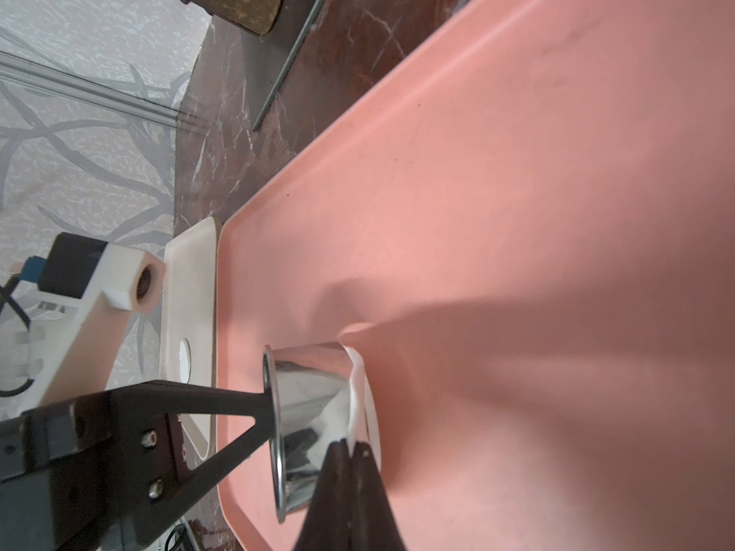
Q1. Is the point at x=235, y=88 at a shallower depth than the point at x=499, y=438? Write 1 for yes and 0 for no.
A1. 0

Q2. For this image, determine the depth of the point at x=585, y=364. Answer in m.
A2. 0.092 m

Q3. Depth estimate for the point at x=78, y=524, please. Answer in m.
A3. 0.113 m

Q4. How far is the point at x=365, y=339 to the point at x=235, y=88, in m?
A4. 0.337 m

